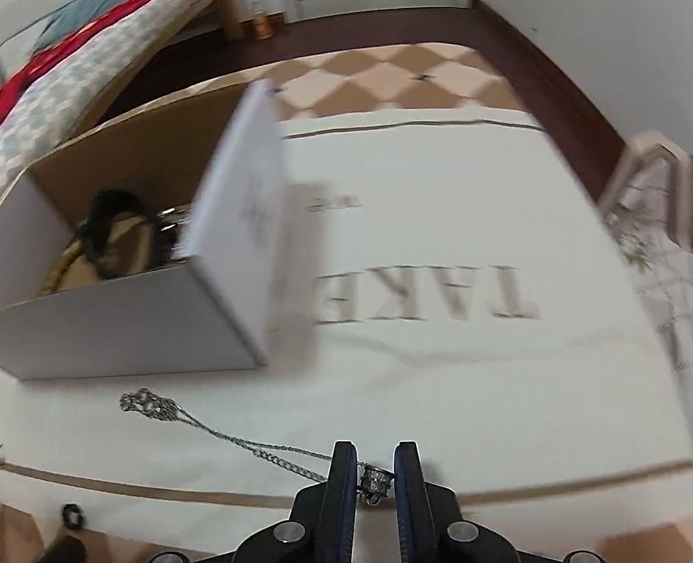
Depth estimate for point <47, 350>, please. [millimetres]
147 millimetres

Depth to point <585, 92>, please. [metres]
0.923 metres

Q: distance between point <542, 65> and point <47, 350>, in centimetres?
151.4 centimetres

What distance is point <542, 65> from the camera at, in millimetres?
1139 millimetres

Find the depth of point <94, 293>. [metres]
0.113 metres

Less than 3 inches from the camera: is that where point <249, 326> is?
no

